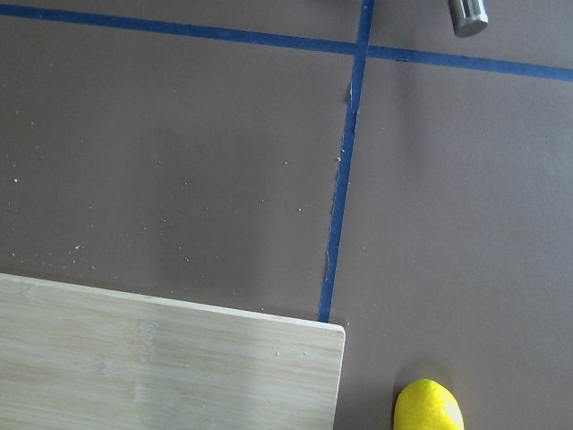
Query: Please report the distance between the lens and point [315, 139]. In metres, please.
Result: about 0.366 metres
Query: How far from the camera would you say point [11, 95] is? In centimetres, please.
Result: about 38.0 centimetres
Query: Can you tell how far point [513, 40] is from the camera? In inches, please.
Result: about 13.9 inches
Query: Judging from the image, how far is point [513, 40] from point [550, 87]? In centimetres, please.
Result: about 5.1 centimetres
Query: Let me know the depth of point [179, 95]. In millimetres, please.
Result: about 371 millimetres
